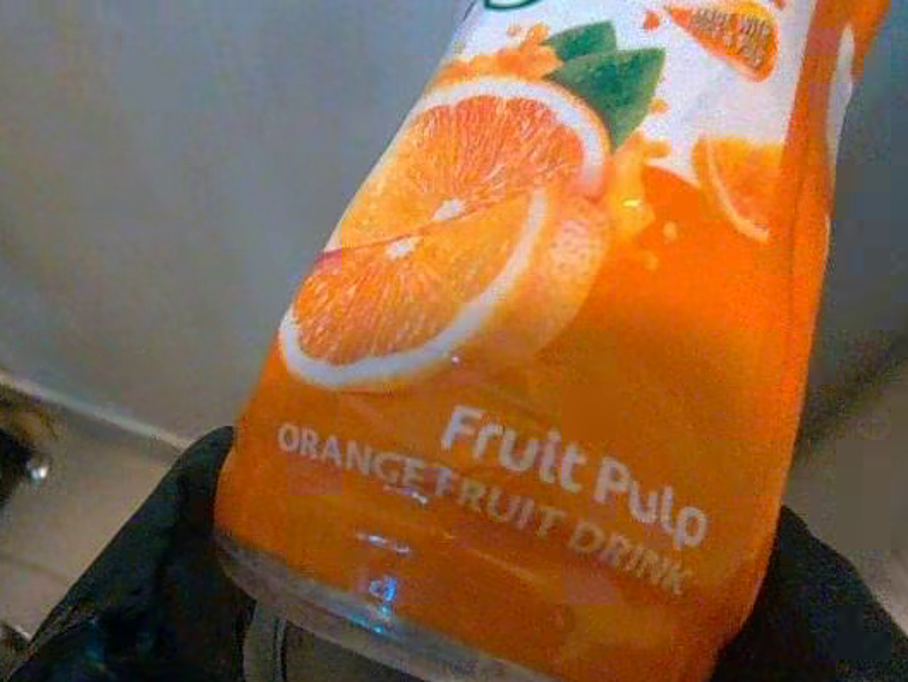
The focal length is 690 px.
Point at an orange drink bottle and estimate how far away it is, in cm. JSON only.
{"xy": [505, 476], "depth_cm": 6.0}
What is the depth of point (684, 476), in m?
0.062
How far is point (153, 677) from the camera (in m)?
0.064
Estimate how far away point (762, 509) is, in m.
0.065
